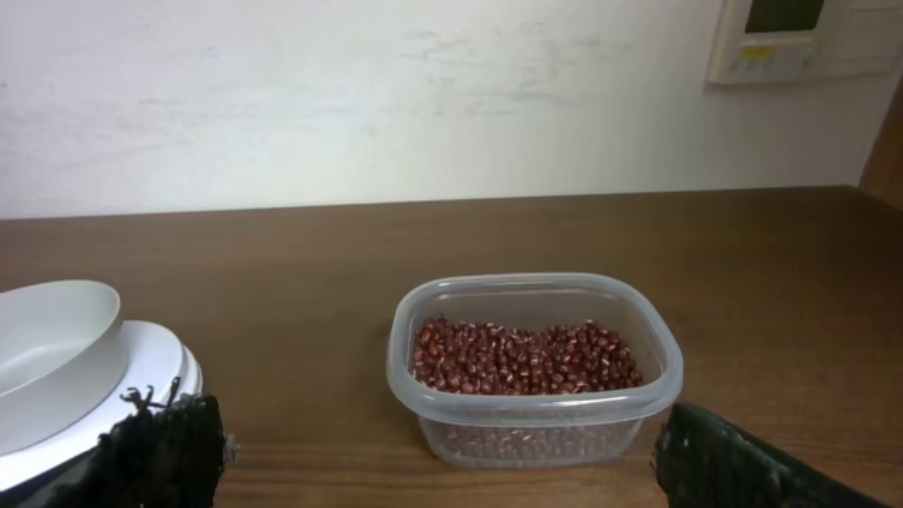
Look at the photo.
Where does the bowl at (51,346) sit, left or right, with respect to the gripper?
left
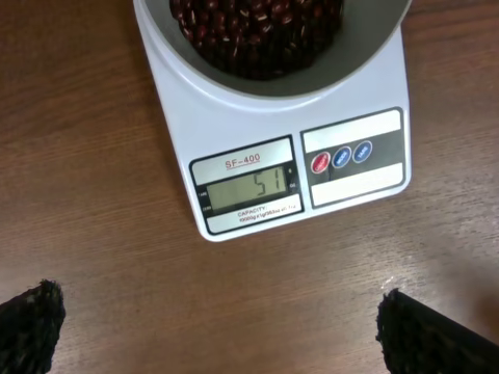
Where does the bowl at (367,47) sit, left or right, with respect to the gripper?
right
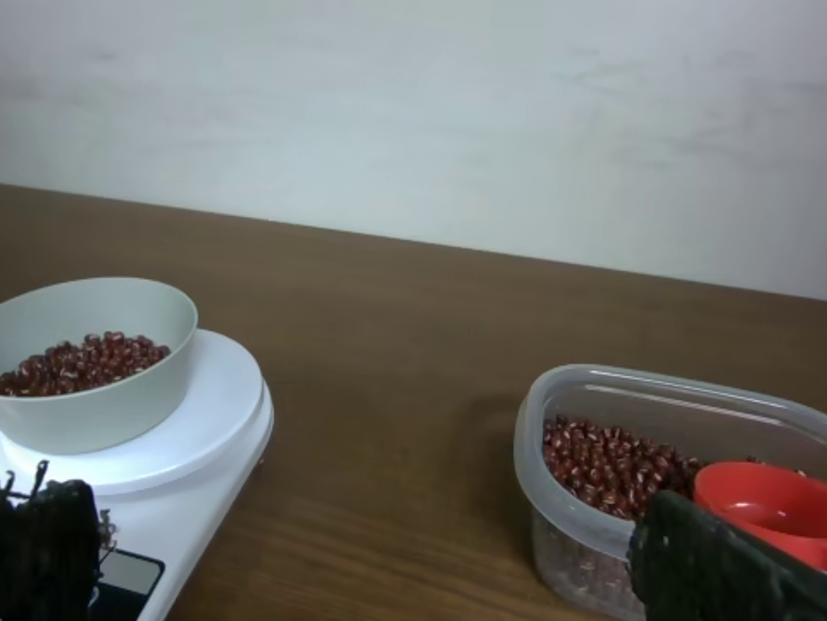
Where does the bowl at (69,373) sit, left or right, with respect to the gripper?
left
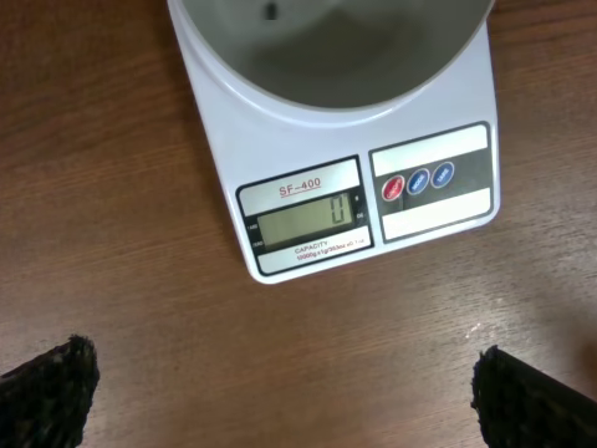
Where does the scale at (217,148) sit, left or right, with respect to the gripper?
left
